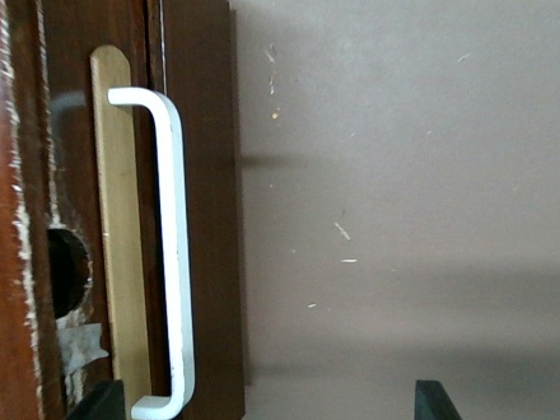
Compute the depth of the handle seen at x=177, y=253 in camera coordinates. 236mm
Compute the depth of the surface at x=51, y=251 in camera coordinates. 209mm
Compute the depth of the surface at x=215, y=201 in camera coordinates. 342mm
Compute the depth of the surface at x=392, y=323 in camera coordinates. 371mm
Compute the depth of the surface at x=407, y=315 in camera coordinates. 367mm
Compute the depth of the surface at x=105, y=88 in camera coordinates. 227mm
